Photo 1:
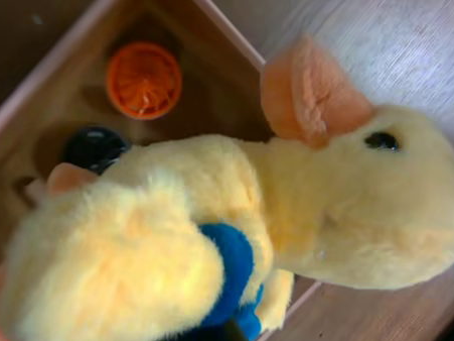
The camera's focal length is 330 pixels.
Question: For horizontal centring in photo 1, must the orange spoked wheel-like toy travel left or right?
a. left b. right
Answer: b. right

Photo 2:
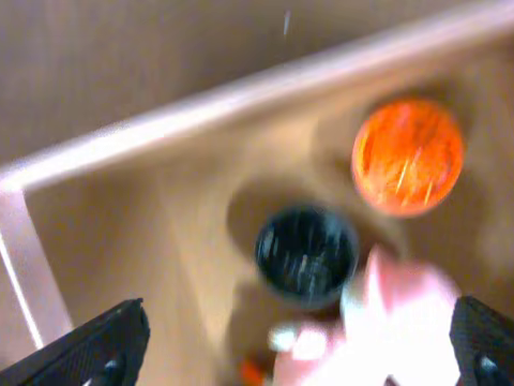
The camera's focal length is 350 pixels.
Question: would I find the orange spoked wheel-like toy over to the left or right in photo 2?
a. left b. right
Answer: b. right

